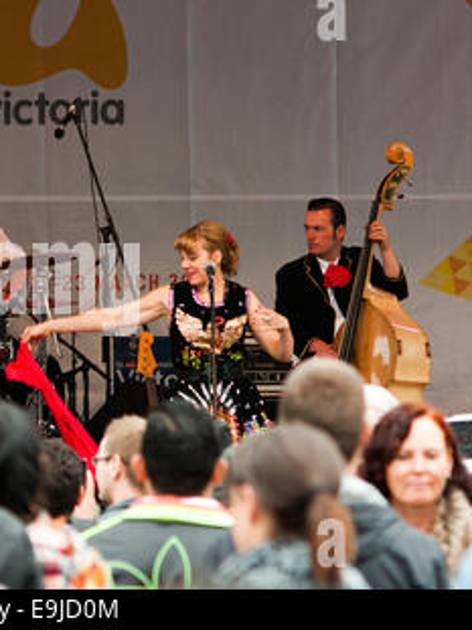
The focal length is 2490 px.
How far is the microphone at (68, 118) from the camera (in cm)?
1413.3
